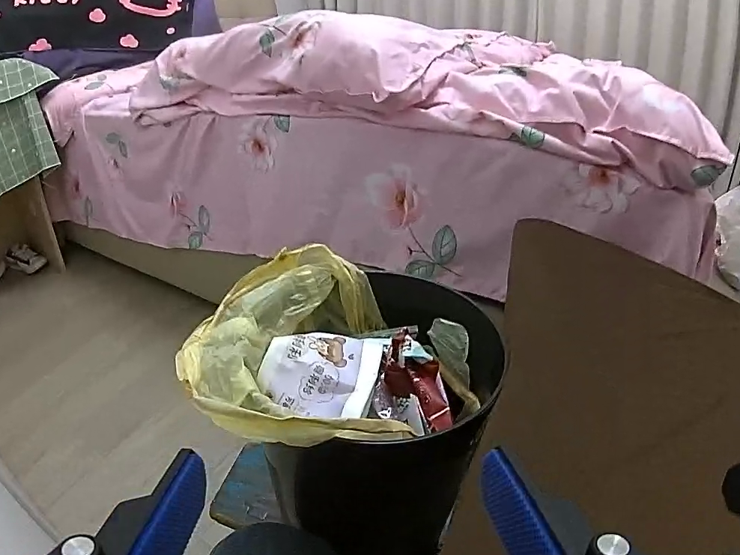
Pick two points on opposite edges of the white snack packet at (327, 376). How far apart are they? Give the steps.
True span ~ 8.7 cm
Edge pixels: (259, 370), (376, 381)
Apparent span = sqrt((376 - 259)**2 + (381 - 370)**2) = 118 px
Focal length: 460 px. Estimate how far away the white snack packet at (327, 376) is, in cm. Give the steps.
Depth = focal length * true span / apparent span = 460 * 8.7 / 118 = 33.9 cm
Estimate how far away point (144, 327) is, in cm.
117.4
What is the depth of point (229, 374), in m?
0.324
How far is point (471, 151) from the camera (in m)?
0.604
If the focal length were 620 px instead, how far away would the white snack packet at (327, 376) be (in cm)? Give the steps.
Depth = focal length * true span / apparent span = 620 * 8.7 / 118 = 45.7 cm
